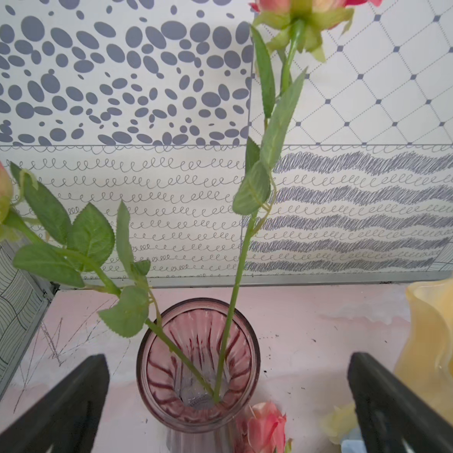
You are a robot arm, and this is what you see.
Operator: Are my fingertips within 20 cm of the ribbed purple vase? (yes/no)
Robot: Yes
Operator: Q: how far are the fingertips from the green stem at (152, 325)? Measure in cm.
Robot: Roughly 13.6 cm
